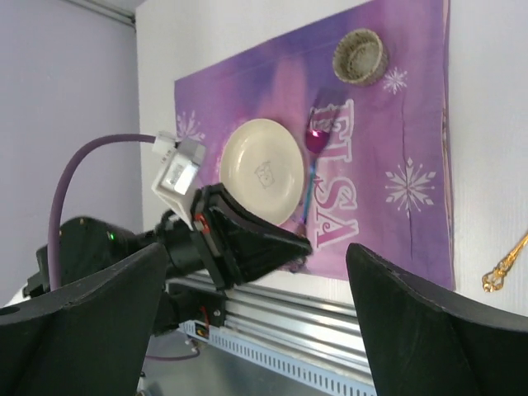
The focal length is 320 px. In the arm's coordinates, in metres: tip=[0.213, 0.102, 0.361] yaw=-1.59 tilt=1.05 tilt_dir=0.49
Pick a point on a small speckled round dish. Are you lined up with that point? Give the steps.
Small speckled round dish: at (360, 61)
Going straight down, the gripper lands at: (433, 213)
Offset right in the image ≈ -0.099 m
Offset up in the image ≈ 0.220 m
Image right, in the arm's axes = (cos(yaw), sin(yaw)) = (cos(-1.59), sin(-1.59)) = (-0.019, -1.000)
Image up, in the arm's axes = (-sin(yaw), cos(yaw)) = (1.000, -0.019)
Move = offset right × image right + offset up × image up = -0.099 × (-0.019, -1.000) + 0.220 × (1.000, -0.019) = (0.222, 0.095) m
Goal = tip + move = (0.213, 0.102) + (0.222, 0.095) = (0.435, 0.197) m
Length of the move = √(0.222² + 0.095²) = 0.241 m
Lined up (within 0.02 m)? 0.241 ≥ 0.02, so no
